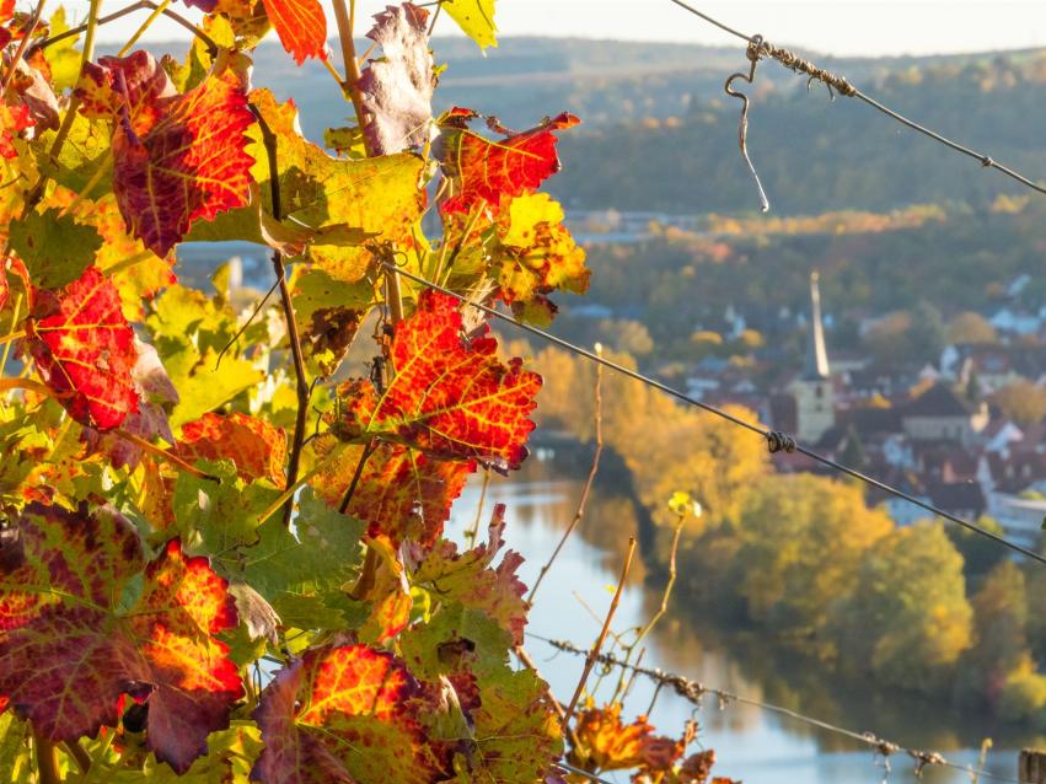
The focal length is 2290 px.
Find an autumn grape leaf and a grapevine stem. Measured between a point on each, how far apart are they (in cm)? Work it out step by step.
Autumn grape leaf: pixel (328, 194), depth: about 146.9 cm
Grapevine stem: pixel (287, 313), depth: about 142.9 cm
Offset across the image: about 8.0 cm
Depth offset = 146.9 - 142.9 = 4.0 cm
Straight-line distance = sqrt(offset across the image^2 + depth offset^2) = sqrt(8.0^2 + 4.0^2) = 8.9 cm
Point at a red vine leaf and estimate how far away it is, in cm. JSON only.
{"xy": [446, 392], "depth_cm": 148.6}
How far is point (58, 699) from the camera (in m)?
1.298
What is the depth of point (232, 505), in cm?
146.7
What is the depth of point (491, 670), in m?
1.581
